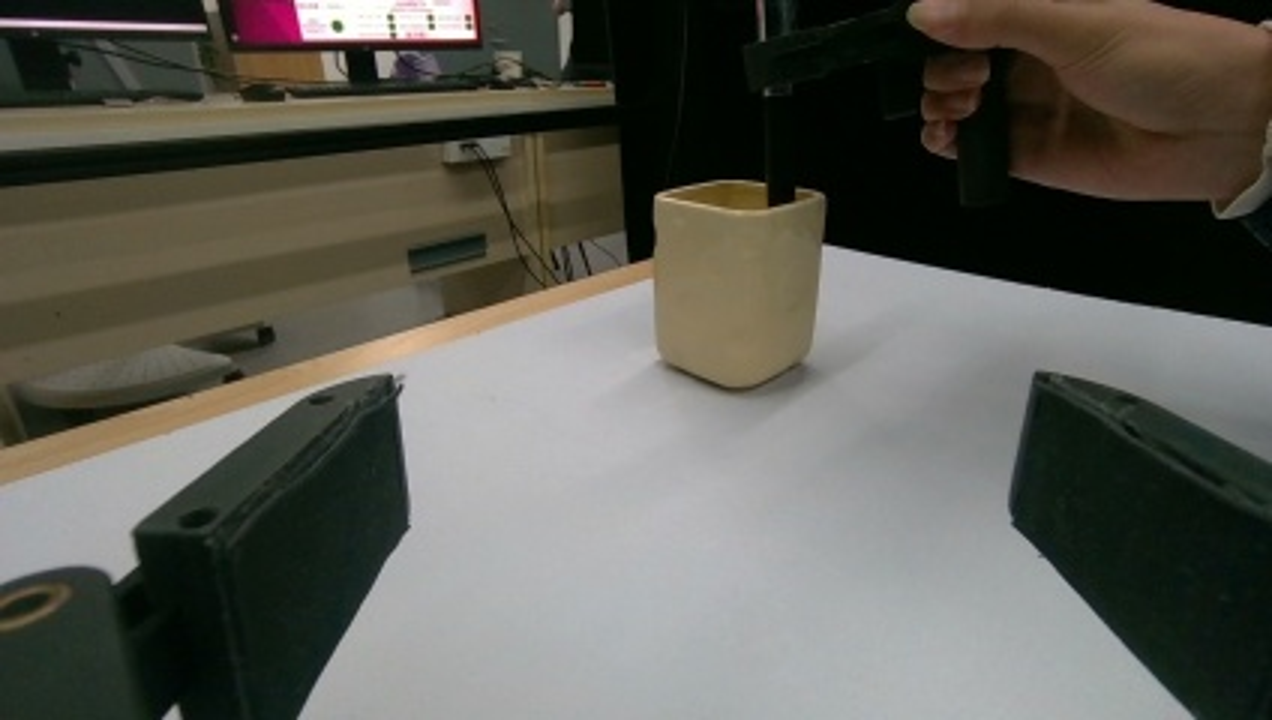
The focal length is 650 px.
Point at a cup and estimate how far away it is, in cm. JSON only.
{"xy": [739, 247], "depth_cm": 35.2}
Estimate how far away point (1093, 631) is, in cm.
22.5
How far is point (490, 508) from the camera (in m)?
0.296
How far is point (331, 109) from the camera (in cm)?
129.4
